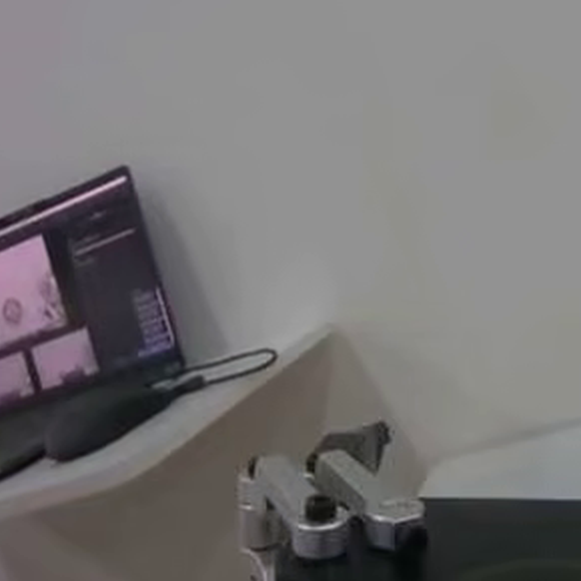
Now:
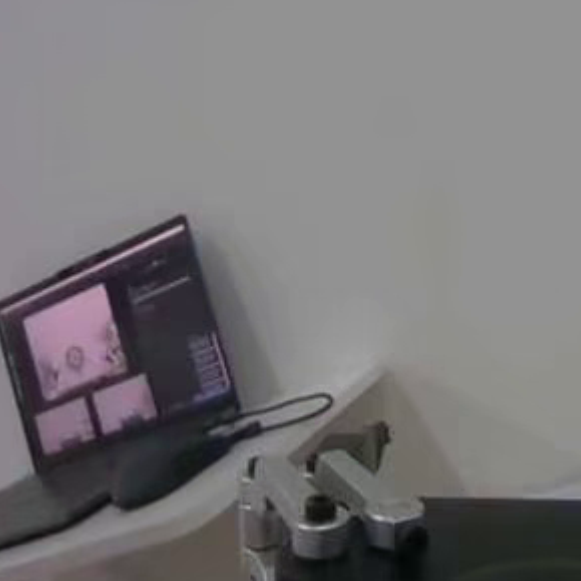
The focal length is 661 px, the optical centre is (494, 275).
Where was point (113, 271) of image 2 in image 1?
[52, 222]
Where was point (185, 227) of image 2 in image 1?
[127, 178]
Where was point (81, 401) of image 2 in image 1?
[19, 355]
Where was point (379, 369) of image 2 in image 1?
[327, 327]
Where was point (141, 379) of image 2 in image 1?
[82, 333]
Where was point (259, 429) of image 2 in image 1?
[201, 383]
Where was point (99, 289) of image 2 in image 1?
[37, 241]
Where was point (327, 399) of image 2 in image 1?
[271, 354]
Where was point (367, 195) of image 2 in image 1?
[316, 150]
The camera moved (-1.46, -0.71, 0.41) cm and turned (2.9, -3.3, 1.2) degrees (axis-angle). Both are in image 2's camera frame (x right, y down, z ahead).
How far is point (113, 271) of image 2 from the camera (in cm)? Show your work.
In image 1: (52, 222)
Lens distortion: small
With the camera's turn undone = (52, 222) rotated by (-2.9, 3.3, -1.2) degrees = (105, 265)
Shift in x = 105 − 113 = -8 px, too small to triangulate
Depth ≈ 84.6 cm
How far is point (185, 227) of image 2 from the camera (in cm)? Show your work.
In image 1: (127, 178)
Lens distortion: small
With the camera's turn undone = (127, 178) rotated by (-2.9, 3.3, -1.2) degrees = (176, 221)
Shift in x = 176 − 185 = -9 px, too small to triangulate
Depth ≈ 80.8 cm
